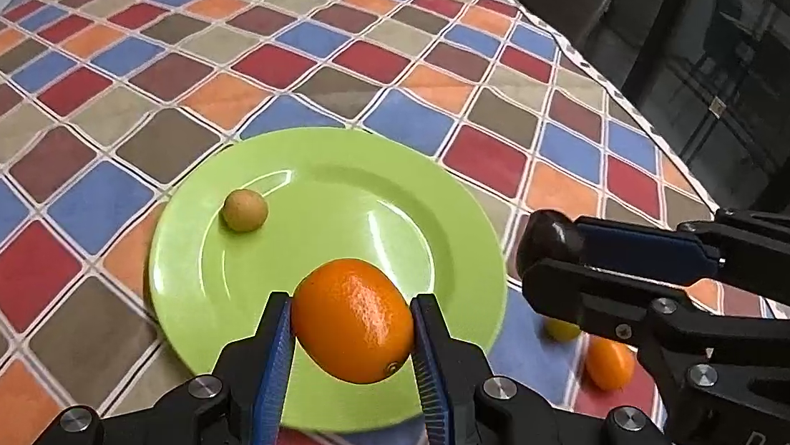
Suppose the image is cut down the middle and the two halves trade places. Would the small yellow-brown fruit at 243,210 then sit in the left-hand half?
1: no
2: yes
1: no
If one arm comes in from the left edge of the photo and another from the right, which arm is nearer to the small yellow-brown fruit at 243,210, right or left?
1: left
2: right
1: left
